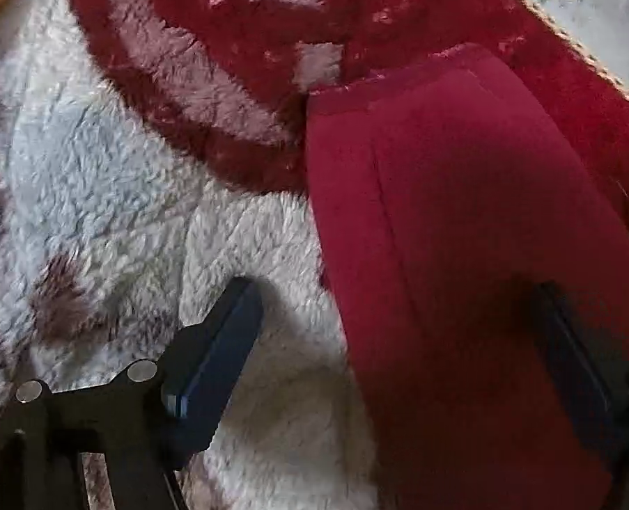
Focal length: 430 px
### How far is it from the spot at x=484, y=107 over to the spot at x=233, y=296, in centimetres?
8.5cm

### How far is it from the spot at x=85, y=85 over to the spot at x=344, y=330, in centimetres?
9.4cm

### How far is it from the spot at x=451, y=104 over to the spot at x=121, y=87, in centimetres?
8.9cm

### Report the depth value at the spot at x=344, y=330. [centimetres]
11.9cm

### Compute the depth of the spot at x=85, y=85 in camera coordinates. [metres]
0.091m

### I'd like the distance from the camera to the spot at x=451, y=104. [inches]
4.3in

